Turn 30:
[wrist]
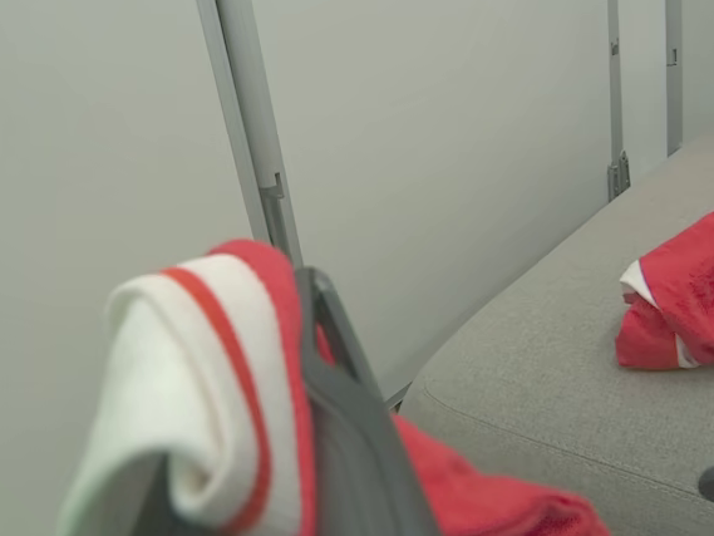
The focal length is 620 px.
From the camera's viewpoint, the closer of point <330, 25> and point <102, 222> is point <102, 222>.
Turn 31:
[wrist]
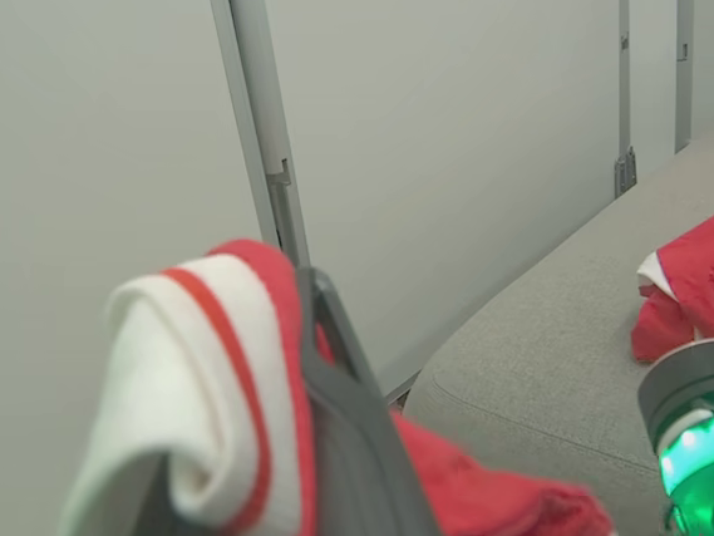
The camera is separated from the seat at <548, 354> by twenty-two inches.
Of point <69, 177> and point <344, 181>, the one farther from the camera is point <344, 181>.
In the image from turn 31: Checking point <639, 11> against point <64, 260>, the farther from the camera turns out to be point <639, 11>.
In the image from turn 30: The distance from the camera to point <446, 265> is forty-three inches.
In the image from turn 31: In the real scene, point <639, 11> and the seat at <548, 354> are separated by forty-seven inches, point to point.
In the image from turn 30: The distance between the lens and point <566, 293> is twenty-six inches.
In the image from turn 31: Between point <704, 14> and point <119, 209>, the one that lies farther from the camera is point <704, 14>.
